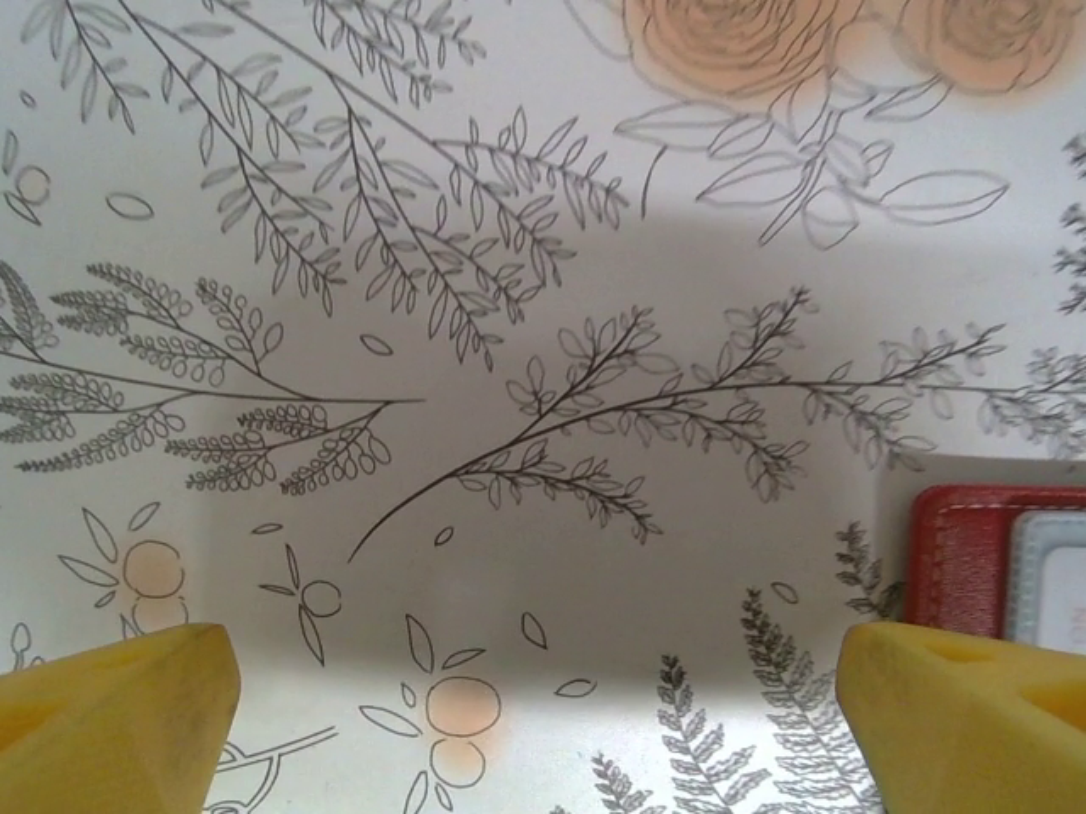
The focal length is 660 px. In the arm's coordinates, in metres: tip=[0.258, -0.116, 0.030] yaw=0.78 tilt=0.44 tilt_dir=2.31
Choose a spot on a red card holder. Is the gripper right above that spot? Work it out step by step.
Red card holder: pixel (959, 550)
Spot straight below the gripper: (558, 609)
Gap right in the picture ≈ 0.066 m
Gap up in the picture ≈ 0.009 m
Picture right, in the arm's axes = (cos(yaw), sin(yaw)) = (cos(0.78), sin(0.78)) = (0.711, 0.703)
Picture up, in the arm's axes = (-sin(yaw), cos(yaw)) = (-0.703, 0.711)
Move = gap right * picture right + gap up * picture up = 0.066 * (0.711, 0.703) + 0.009 * (-0.703, 0.711) = (0.041, 0.053) m
New position = tip + move = (0.258, -0.116) + (0.041, 0.053) = (0.299, -0.063) m
Length of the move = sqrt(0.041^2 + 0.053^2) = 0.067 m
Lined up (within 0.02 m)? 0.067 >= 0.02, so no
